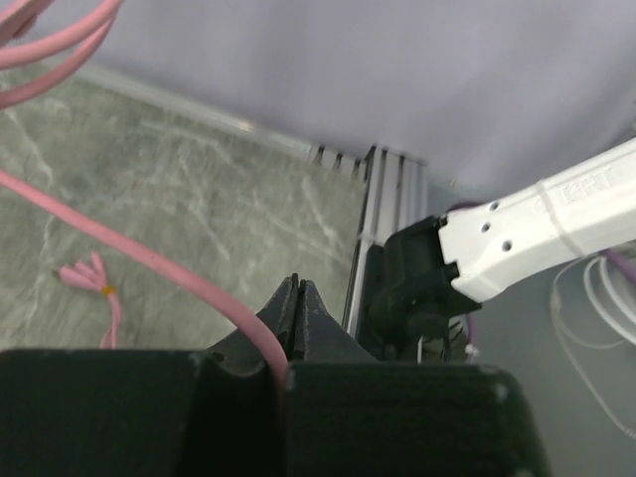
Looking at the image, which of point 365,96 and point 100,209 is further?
point 365,96

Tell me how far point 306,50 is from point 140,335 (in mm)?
398

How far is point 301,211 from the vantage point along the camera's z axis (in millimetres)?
494

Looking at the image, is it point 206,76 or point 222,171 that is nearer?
point 222,171

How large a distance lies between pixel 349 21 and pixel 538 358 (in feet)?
1.551

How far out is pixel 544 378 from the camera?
0.461m

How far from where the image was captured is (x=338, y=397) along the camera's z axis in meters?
0.034

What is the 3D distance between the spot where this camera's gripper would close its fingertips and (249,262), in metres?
0.291

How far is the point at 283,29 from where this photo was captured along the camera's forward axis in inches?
19.33

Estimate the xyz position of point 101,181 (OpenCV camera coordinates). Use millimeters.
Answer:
(-241, -67, 434)

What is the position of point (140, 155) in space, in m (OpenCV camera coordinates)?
(-0.213, -0.104, 0.468)

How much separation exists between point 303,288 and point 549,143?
22.12 inches

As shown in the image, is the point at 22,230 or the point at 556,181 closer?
the point at 556,181

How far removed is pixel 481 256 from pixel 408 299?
0.067 metres

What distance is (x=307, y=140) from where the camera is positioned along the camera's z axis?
2.002 ft

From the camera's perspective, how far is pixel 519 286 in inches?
20.85

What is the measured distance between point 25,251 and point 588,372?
64.8cm

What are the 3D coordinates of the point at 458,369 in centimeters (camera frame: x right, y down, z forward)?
(1.3, 1.2, 3.6)

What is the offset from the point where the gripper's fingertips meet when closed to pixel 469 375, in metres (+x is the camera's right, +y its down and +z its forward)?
(0.020, -0.005, -0.114)

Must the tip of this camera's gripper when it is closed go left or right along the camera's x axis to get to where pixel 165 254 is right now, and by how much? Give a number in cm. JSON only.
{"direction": "left", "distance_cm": 15.3}

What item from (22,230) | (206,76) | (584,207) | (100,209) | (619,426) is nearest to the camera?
(584,207)

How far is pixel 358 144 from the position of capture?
610 mm

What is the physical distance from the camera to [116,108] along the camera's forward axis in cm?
49.8

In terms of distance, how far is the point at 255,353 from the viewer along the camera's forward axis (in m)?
0.081

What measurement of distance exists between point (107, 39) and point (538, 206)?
0.585 metres

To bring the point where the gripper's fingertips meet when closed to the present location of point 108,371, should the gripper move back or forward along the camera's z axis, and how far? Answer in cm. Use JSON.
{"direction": "back", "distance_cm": 11.5}

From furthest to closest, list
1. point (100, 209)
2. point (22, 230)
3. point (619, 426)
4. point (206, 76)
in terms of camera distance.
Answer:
1. point (206, 76)
2. point (619, 426)
3. point (100, 209)
4. point (22, 230)
